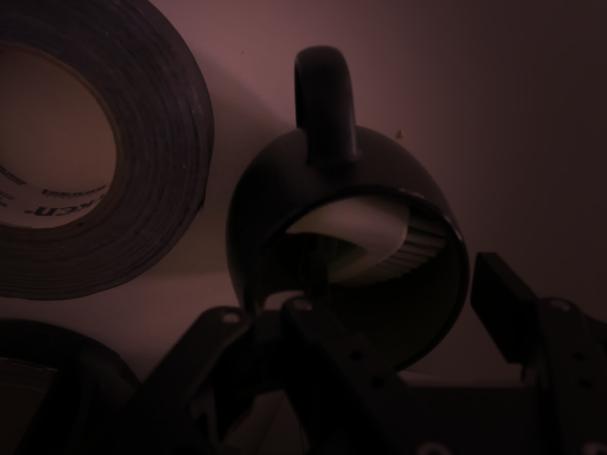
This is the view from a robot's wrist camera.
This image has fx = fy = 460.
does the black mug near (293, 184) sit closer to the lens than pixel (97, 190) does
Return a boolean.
true
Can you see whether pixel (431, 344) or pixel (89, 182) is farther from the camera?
pixel (89, 182)
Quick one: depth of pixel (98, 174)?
0.254 m
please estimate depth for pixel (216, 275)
0.290 m
